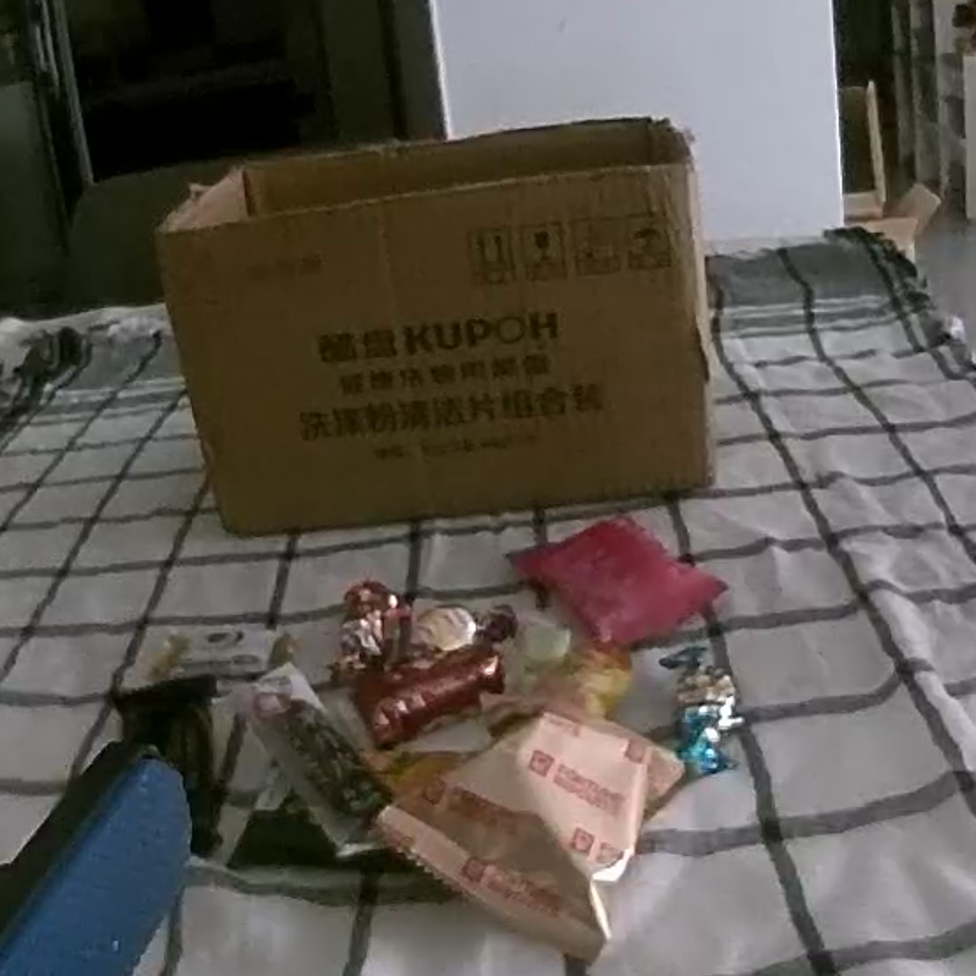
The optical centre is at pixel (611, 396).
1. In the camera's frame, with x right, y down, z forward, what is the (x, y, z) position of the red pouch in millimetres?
(-6, 57, 398)
